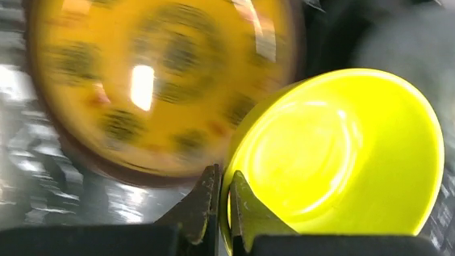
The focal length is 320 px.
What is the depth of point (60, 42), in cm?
15.0
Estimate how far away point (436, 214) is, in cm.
34.7
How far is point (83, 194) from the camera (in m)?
0.178
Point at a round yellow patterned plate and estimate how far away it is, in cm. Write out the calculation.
Pixel: (162, 53)
Endpoints: (31, 60), (290, 60)
Size in pixels = 290 − 31 = 259 px
Actual size ≈ 14.2 cm
Distance = focal length × actual size / size in pixels = 320 × 14.2 / 259 = 17.5 cm
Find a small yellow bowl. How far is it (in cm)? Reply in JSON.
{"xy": [344, 153], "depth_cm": 18.2}
